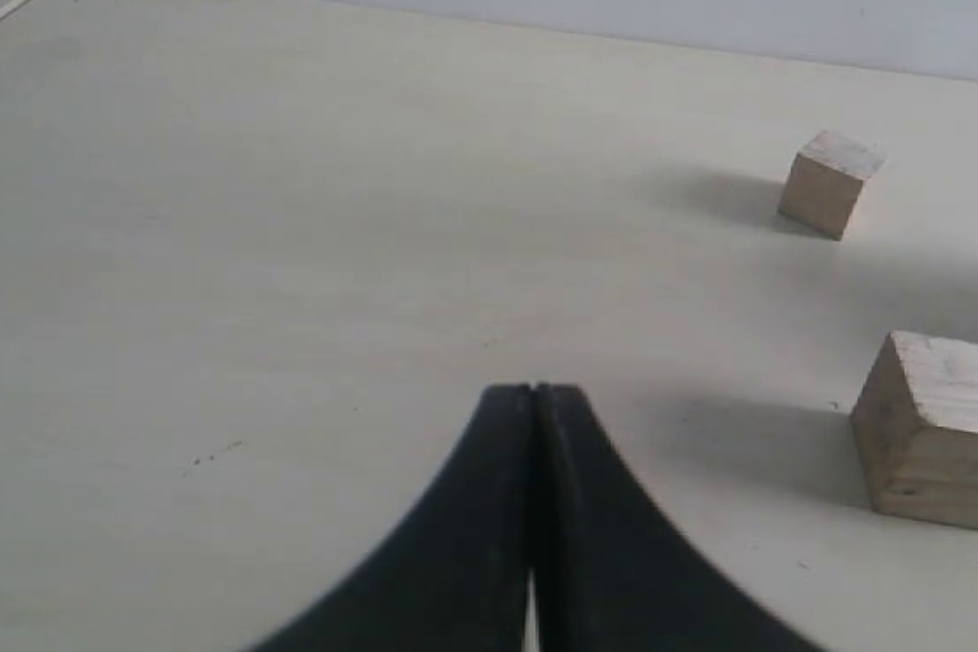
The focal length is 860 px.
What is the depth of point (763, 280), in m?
0.440
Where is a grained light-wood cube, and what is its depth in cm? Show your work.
Position in the image: (957, 437)
Opposite edges: (942, 521), (971, 345)
Apparent size = √((971 - 942)² + (521 - 345)²) = 178 px
Physical size ≈ 6.7 cm
Distance from the camera = focal length · physical size / apparent size = 860 · 6.7 / 178 = 32.4 cm
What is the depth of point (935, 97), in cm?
64.4
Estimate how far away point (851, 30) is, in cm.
65.9
